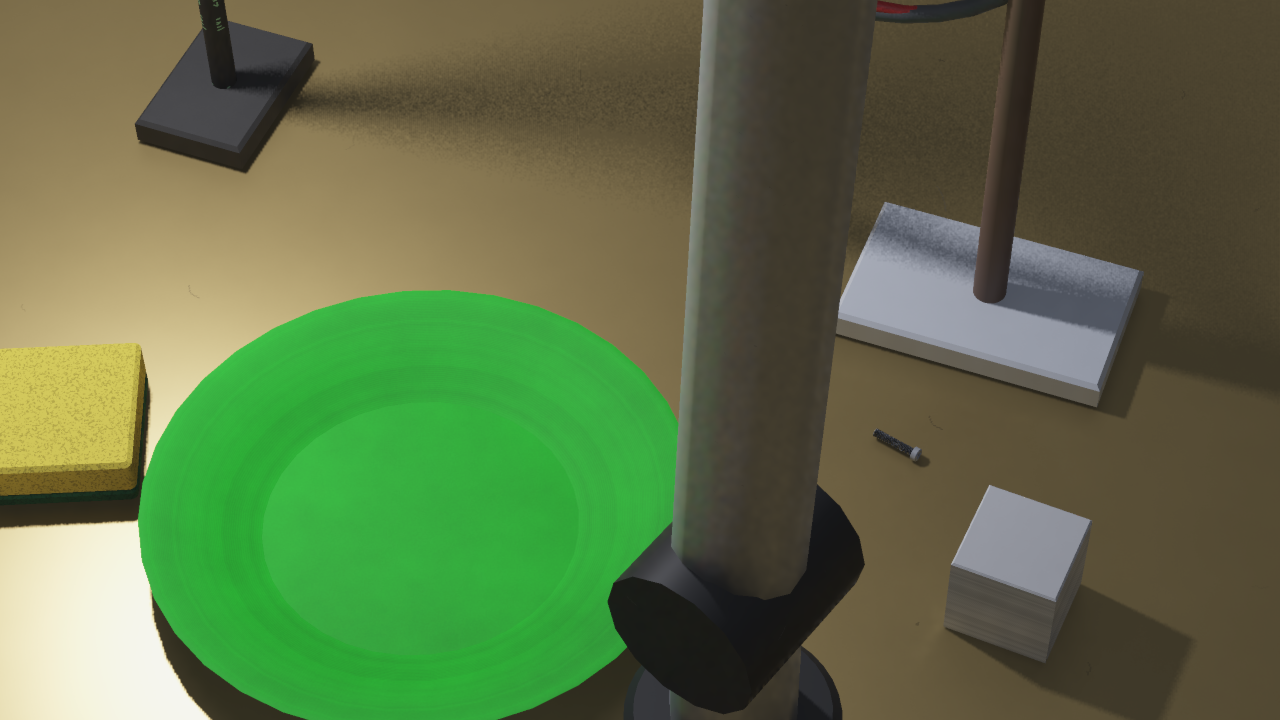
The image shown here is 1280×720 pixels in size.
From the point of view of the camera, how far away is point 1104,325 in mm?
1303

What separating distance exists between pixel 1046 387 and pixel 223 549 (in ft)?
1.231

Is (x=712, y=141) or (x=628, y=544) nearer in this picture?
(x=712, y=141)

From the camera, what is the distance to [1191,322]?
1.323 m

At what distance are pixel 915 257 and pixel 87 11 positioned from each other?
45.4 centimetres

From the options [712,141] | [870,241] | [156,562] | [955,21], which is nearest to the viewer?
[712,141]

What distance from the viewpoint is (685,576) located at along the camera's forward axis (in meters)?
1.042

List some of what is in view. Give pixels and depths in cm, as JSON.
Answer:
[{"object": "bolt", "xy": [898, 444], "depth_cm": 127.2}]

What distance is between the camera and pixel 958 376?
1.303 meters

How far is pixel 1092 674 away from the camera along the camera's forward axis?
1197mm

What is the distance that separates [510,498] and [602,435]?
0.166ft

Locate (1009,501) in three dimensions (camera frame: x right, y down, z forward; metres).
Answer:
(0.155, 0.060, 1.199)

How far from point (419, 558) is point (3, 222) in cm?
29.4

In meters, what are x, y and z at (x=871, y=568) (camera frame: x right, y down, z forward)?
(0.100, 0.090, 1.234)

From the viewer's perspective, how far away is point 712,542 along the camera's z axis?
1021 millimetres

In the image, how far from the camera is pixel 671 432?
4.118ft

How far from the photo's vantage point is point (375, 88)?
1.429 m

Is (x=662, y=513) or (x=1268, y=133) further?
(x=1268, y=133)
